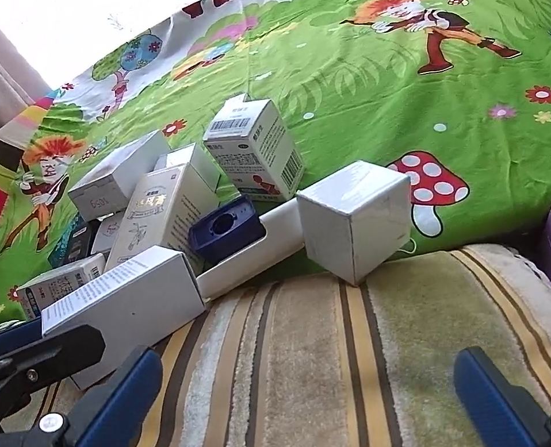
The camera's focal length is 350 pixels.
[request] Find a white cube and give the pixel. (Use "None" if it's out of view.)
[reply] (354, 227)
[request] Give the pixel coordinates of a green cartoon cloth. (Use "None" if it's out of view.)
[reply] (477, 116)
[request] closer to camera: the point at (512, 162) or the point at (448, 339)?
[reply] The point at (448, 339).
